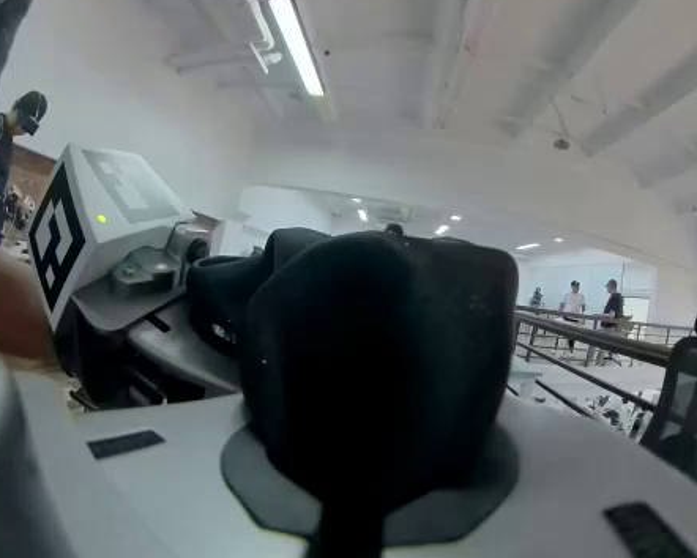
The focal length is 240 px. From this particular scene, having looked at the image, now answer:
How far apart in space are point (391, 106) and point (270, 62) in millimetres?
1896

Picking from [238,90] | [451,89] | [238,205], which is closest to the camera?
[451,89]

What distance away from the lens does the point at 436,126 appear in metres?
2.901

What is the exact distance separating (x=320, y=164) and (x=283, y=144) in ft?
2.539

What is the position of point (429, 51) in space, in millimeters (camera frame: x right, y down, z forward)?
(786, -2392, 1748)

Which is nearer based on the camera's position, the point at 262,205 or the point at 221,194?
the point at 221,194

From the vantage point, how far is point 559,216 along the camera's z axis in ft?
9.348

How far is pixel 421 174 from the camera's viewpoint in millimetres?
3161

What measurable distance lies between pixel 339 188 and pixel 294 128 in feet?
4.347

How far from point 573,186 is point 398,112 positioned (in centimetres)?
314.7

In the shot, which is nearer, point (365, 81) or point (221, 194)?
point (365, 81)

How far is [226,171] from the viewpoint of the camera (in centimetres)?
318.5

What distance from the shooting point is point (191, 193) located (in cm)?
272.7

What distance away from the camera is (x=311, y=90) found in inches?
81.22

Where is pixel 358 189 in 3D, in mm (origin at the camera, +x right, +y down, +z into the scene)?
(132, -1307, 3344)

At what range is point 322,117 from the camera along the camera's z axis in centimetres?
307.7

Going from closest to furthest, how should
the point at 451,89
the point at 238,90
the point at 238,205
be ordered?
the point at 451,89 < the point at 238,90 < the point at 238,205

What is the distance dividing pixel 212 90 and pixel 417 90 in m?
2.747

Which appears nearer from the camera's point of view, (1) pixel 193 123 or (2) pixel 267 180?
(1) pixel 193 123

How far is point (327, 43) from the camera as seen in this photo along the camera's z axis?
1891 mm

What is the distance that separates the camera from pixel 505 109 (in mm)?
2310

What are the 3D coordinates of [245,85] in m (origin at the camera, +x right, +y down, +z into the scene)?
(-1.453, -2.468, 2.468)

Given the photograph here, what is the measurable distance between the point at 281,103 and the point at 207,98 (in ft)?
3.584
